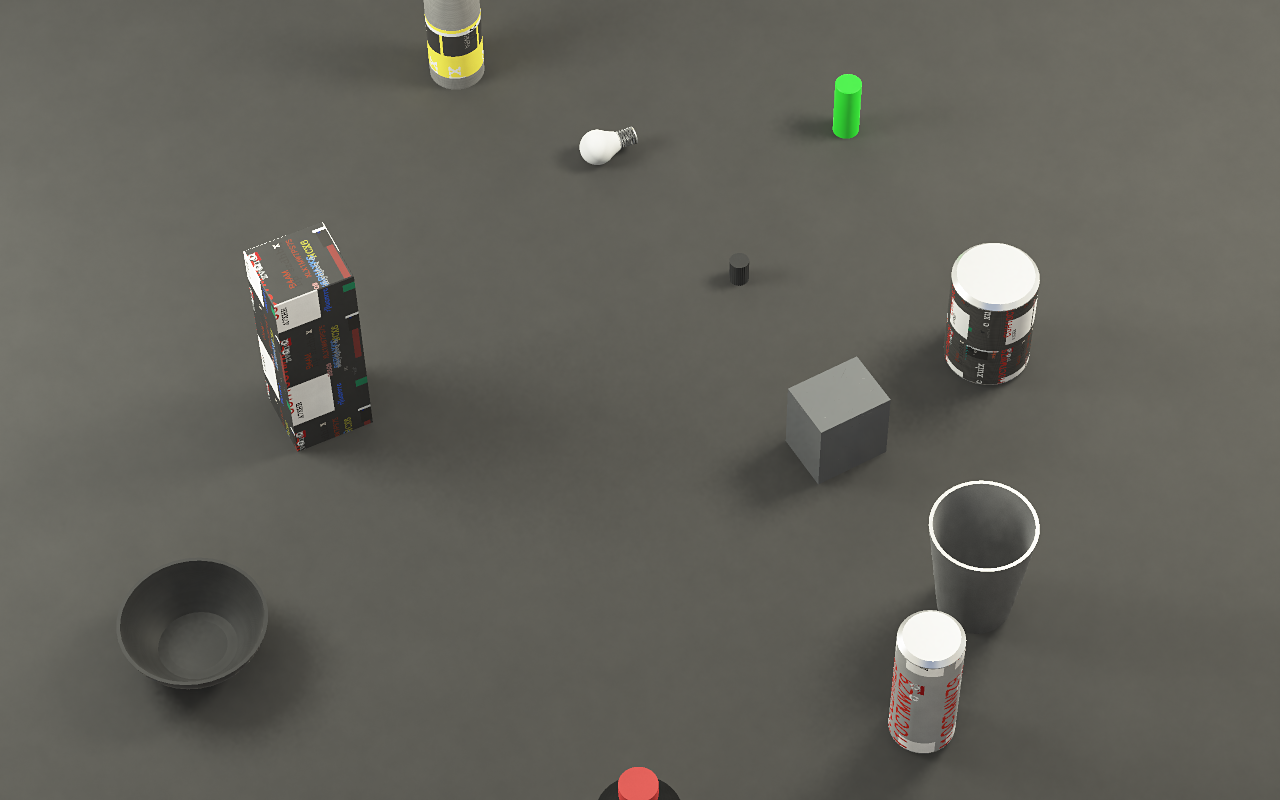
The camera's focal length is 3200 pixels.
In camera coordinates, the cup at [981, 551] has a depth of 9 feet.
The cylinder at [847, 106] sits 9 feet from the camera.
Measured point to point, the can at [926, 681] and the box at [309, 335] are 2 feet apart.
The range from the camera to the can at [926, 681] is 8 feet.
Along the camera's viewing axis, the box at [309, 335] is 9 feet out.
From the lens, the surface at [169, 684] is about 8 feet away.
The distance between the lens and the surface at [922, 234] is 9 feet.
